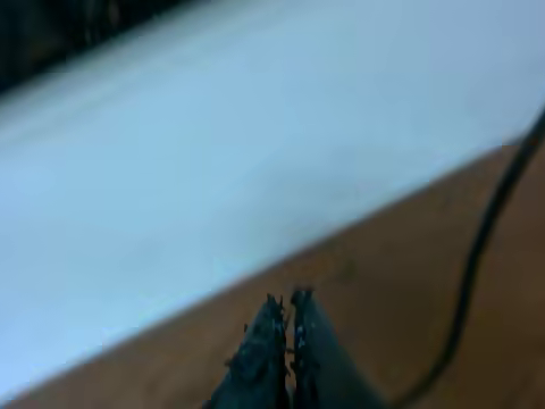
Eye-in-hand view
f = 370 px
Estimate how far from the lens point (351, 55) is. Measure in cm. Number only. -> 43.7
what is distance of point (235, 173) to the camera
Measure in cm. Number only. -> 48.4
I'm trying to tell which is farther from the camera, point (298, 165) or point (153, 66). -> point (298, 165)
Compute the depth of point (430, 391) in camera coordinates. Measure in cm. Number only. -> 41.4
